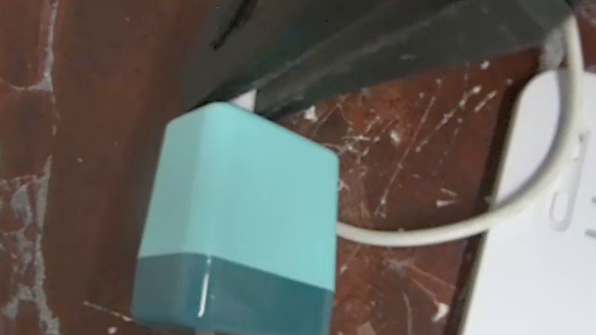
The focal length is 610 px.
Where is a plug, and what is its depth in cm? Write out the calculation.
Location: (235, 267)
Opposite edges: (138, 254), (334, 277)
Size in the image = √((334 − 138)² + (277 − 254)²) = 197 px
True size ≈ 4.3 cm
Depth = focal length × true size ÷ size in the image = 610 × 4.3 ÷ 197 = 13.3 cm
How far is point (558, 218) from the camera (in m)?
0.156
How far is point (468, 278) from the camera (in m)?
0.160
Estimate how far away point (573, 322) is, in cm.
14.8
